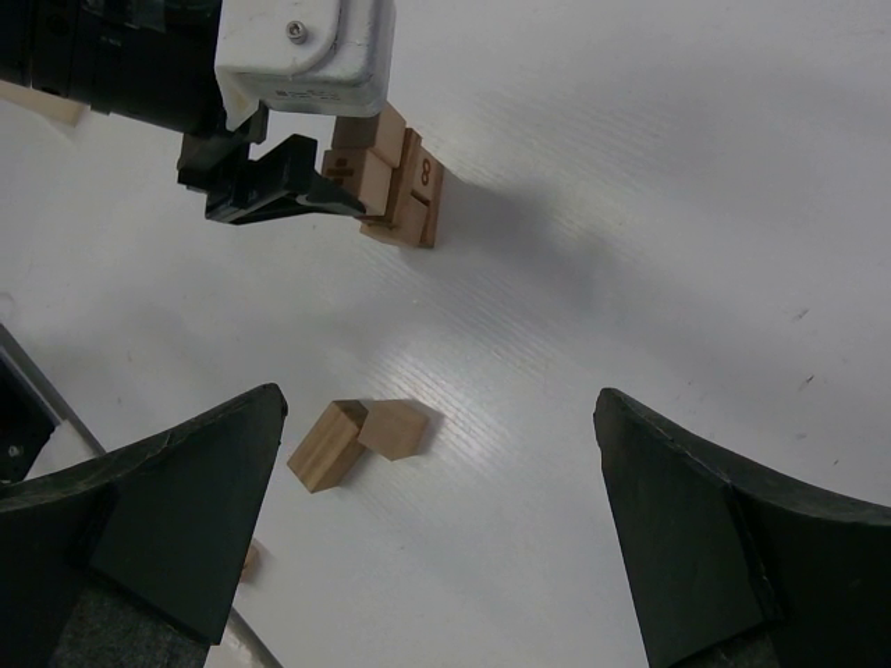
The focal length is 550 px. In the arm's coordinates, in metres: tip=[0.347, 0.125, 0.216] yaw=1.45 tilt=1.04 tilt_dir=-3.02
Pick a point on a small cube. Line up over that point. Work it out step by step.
Small cube: at (357, 170)
Where the gripper would land: (578, 397)
Gap right in the picture ~ -0.100 m
Gap up in the picture ~ 0.124 m
Picture right, in the arm's axes = (cos(yaw), sin(yaw)) = (cos(1.45), sin(1.45)) = (0.121, 0.993)
Picture up, in the arm's axes = (-sin(yaw), cos(yaw)) = (-0.993, 0.121)
Move = gap right * picture right + gap up * picture up = -0.100 * (0.121, 0.993) + 0.124 * (-0.993, 0.121) = (-0.135, -0.084) m
Target = tip + move = (0.347, 0.125) + (-0.135, -0.084) = (0.212, 0.041) m
Distance to move = sqrt((-0.135)**2 + (-0.084)**2) = 0.159 m
Already lined up (within 0.02 m)? 0.159 >= 0.02, so no
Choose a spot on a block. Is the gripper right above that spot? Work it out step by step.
Block: at (329, 451)
Where the gripper would land: (578, 397)
Gap right in the picture ~ -0.161 m
Gap up in the picture ~ -0.037 m
Picture right, in the arm's axes = (cos(yaw), sin(yaw)) = (cos(1.45), sin(1.45)) = (0.121, 0.993)
Picture up, in the arm's axes = (-sin(yaw), cos(yaw)) = (-0.993, 0.121)
Move = gap right * picture right + gap up * picture up = -0.161 * (0.121, 0.993) + (-0.037) * (-0.993, 0.121) = (0.017, -0.164) m
Target = tip + move = (0.347, 0.125) + (0.017, -0.164) = (0.364, -0.039) m
Distance to move = sqrt(0.017**2 + (-0.164)**2) = 0.165 m
Lined up (within 0.02 m)? 0.165 >= 0.02, so no
